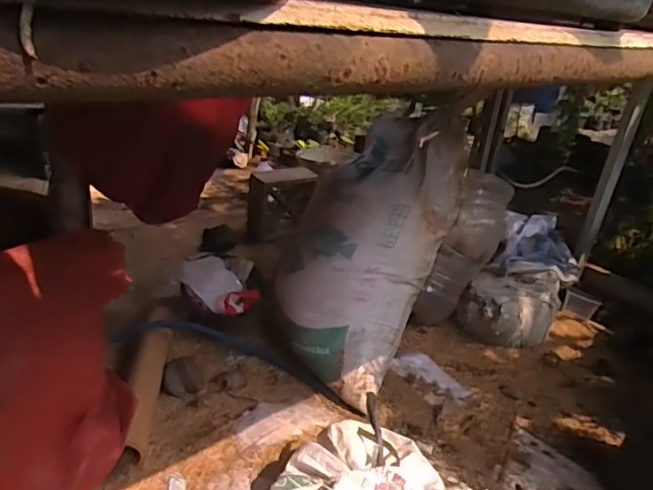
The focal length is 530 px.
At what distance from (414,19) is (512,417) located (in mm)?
1201

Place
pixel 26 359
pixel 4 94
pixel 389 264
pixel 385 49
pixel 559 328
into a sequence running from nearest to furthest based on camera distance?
pixel 4 94, pixel 385 49, pixel 26 359, pixel 389 264, pixel 559 328

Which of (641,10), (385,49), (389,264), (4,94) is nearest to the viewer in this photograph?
(4,94)

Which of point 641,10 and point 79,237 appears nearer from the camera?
point 641,10

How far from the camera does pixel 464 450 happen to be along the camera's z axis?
3.773 feet

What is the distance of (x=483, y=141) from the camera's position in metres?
1.994

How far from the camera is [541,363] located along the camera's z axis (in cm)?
145.4

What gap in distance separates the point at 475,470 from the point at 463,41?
3.451ft

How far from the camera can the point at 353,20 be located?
21.0cm

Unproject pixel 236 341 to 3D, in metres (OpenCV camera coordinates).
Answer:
(-0.232, 0.250, 1.370)

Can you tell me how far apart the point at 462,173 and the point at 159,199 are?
0.736 m

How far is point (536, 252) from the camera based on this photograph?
70.17 inches

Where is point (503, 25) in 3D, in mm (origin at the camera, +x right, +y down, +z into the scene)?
(94, -117, 283)

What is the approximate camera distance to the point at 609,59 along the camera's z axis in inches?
13.96

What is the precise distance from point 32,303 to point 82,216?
0.354m

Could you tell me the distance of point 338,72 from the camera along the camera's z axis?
206mm

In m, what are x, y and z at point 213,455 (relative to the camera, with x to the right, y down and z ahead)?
(-0.225, 0.420, 1.057)

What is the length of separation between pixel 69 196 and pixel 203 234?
2.204ft

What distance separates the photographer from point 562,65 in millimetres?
314

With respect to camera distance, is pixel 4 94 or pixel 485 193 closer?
pixel 4 94

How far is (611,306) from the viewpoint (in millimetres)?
1640

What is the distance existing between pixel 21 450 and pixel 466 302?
45.21 inches

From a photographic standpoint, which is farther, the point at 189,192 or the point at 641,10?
the point at 189,192
